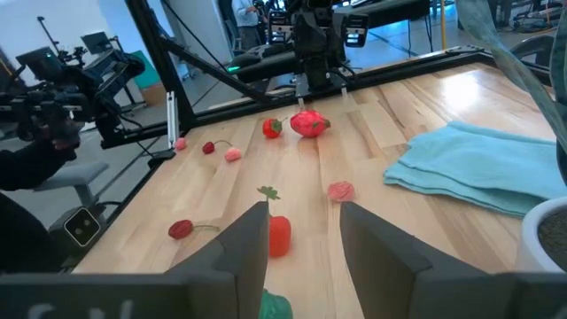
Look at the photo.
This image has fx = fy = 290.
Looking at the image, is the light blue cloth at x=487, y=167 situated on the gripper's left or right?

right

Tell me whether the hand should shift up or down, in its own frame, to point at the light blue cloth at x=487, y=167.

down

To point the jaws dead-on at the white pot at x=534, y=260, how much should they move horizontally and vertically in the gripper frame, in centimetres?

right 12.8 cm and down 5.0 cm

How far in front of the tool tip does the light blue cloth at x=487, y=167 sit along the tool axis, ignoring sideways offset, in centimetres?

roughly 19.9 cm

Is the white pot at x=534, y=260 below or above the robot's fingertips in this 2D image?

below

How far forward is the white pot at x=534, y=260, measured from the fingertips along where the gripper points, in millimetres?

roughly 30 mm

